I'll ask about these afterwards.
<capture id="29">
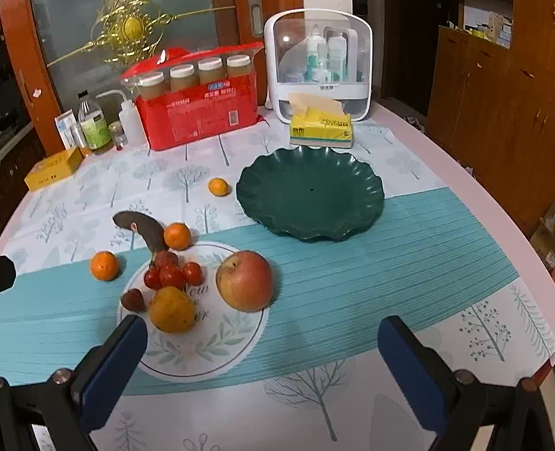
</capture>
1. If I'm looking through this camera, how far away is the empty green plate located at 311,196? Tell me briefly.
I'd say 448 mm.
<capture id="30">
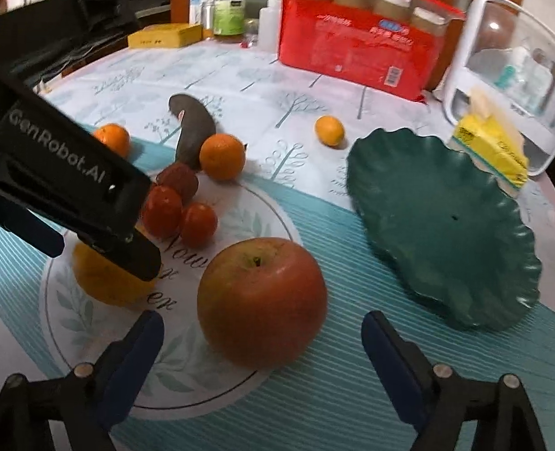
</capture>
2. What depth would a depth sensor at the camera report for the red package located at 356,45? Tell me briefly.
The depth is 383 mm.
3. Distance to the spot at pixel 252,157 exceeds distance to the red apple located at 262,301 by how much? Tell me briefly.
The spot at pixel 252,157 is farther by 148 mm.
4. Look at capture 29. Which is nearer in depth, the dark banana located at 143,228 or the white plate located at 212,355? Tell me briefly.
It's the white plate.
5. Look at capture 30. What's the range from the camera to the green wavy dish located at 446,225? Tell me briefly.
The camera is 228 mm from the green wavy dish located at 446,225.
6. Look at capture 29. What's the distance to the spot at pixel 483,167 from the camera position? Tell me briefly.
It's roughly 1562 mm from the lens.
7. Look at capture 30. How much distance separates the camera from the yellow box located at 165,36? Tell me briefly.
It's 500 mm away.
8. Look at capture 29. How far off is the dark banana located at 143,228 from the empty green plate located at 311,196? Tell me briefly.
274 mm
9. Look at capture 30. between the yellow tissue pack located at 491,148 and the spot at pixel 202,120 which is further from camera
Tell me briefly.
The yellow tissue pack located at 491,148 is farther.
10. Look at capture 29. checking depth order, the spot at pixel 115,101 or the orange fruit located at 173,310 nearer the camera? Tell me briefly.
Pretty sure it's the orange fruit located at 173,310.
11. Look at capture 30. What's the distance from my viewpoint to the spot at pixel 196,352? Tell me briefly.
About 143 mm from the camera.
